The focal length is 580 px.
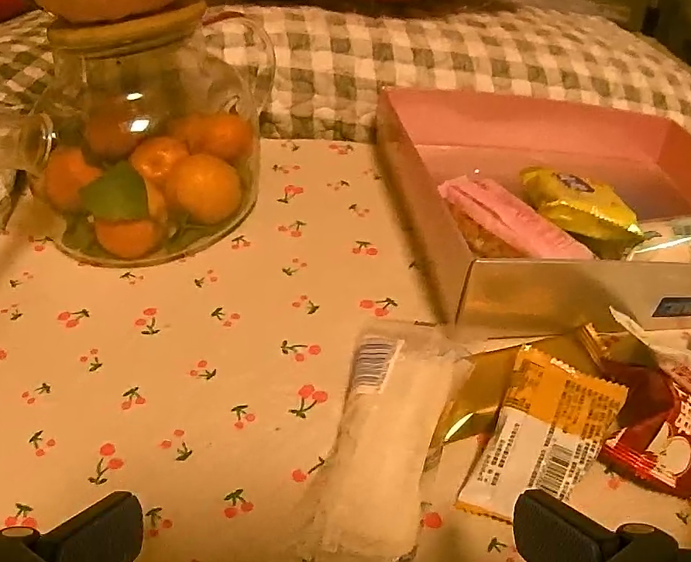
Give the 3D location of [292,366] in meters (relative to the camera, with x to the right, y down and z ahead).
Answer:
(-0.023, 0.037, 0.249)

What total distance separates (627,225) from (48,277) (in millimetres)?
321

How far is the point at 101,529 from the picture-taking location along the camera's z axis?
101mm

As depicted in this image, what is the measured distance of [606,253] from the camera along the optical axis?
1.015 ft

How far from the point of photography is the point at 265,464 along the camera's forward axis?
0.210 m

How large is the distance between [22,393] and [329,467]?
143 millimetres

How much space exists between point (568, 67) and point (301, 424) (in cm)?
37.4

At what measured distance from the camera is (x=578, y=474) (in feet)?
0.640

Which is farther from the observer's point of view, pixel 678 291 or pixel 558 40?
pixel 558 40

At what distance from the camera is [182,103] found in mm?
290

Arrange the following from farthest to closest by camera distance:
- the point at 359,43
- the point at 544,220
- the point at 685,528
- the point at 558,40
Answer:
1. the point at 558,40
2. the point at 359,43
3. the point at 544,220
4. the point at 685,528

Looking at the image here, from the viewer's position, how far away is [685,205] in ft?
1.300

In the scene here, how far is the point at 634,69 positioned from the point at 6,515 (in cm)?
55.0

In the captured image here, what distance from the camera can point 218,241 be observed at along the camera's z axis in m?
0.316

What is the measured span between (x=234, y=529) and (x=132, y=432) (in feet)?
0.202

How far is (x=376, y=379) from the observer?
0.726 feet

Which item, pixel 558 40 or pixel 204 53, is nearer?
pixel 204 53

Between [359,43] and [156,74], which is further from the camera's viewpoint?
[359,43]

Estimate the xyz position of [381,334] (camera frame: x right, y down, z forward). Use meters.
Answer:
(0.017, 0.025, 0.265)

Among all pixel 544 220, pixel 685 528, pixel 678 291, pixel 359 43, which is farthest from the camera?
pixel 359 43

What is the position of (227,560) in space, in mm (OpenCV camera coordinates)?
(-41, 95, 178)

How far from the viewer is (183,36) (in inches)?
10.45

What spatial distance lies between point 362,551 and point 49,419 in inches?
5.64
